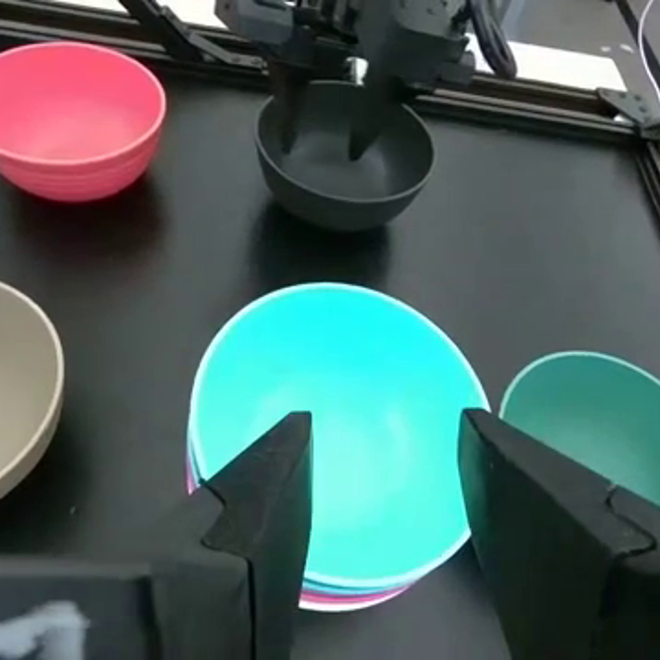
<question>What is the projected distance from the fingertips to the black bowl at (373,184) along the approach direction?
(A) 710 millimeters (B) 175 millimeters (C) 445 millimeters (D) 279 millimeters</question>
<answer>(C)</answer>
